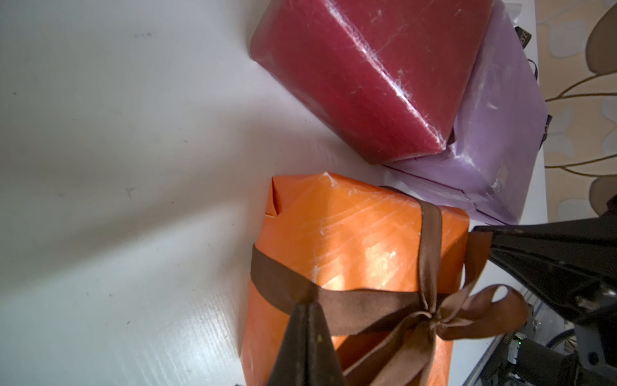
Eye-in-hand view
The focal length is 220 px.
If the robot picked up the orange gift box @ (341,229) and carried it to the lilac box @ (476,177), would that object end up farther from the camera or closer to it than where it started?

farther

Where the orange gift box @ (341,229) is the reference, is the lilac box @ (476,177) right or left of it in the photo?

right

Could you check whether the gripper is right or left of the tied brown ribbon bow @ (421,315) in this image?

left

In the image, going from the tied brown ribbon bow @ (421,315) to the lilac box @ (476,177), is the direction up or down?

up

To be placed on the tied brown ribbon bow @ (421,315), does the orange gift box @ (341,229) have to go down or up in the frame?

down

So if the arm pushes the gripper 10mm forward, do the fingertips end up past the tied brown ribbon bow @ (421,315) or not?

no

